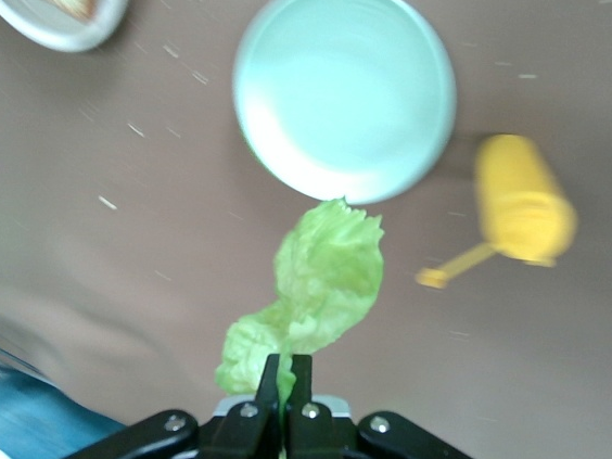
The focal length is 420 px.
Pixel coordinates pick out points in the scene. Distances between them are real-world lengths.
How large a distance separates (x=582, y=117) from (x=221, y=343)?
0.53 metres

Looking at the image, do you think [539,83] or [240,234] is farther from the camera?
[240,234]

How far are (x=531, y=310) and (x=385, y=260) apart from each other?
0.550 feet

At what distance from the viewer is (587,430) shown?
1.664 feet

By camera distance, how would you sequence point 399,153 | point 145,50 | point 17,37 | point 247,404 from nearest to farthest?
point 247,404
point 399,153
point 145,50
point 17,37

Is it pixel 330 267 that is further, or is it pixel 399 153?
pixel 399 153

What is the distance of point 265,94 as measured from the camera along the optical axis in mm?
414

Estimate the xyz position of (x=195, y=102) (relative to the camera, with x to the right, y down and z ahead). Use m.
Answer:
(-0.118, -0.137, 0.455)

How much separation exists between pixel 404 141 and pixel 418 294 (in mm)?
188

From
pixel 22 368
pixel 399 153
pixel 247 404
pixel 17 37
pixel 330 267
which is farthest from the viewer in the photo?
pixel 22 368

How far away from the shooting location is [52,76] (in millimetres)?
495

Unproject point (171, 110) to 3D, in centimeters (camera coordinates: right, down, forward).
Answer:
(-14.8, -13.2, 46.8)

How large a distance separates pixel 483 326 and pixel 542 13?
0.33m

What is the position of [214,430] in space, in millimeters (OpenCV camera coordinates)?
(-25, 55, 116)

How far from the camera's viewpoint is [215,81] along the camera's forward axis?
43.6 cm

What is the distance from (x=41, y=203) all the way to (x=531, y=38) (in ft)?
2.08

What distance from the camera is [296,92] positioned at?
0.41m

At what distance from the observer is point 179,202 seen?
0.53 meters

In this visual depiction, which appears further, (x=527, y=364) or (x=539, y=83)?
(x=527, y=364)

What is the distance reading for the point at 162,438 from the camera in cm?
10.4

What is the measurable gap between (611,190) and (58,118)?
61.1 centimetres

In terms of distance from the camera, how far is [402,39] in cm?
35.3

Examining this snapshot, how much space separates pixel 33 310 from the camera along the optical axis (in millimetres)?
746
